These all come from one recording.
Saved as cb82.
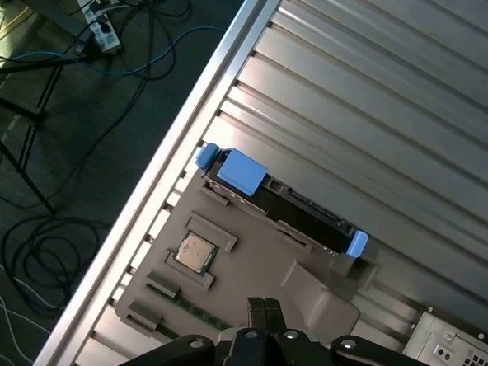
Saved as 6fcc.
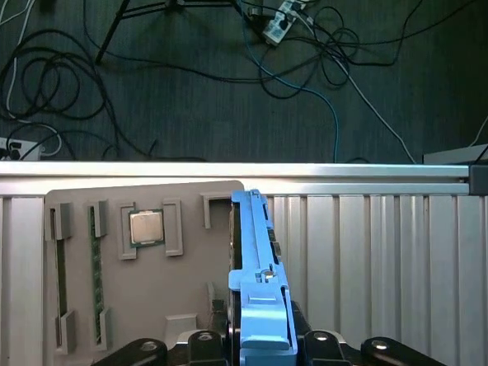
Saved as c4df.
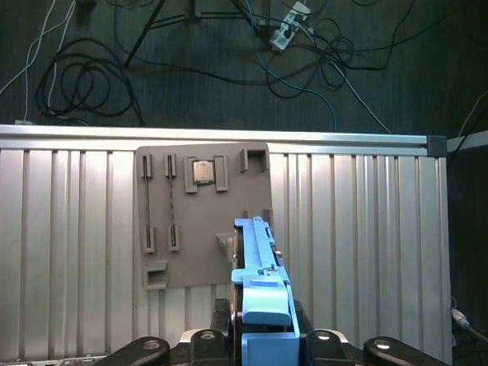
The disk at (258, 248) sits 16.1 cm from the camera.
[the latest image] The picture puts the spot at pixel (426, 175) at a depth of 58.1 cm.
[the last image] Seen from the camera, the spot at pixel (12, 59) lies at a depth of 128.5 cm.
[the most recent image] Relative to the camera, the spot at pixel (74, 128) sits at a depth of 49.3 cm.
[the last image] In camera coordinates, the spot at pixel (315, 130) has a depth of 146.4 cm.
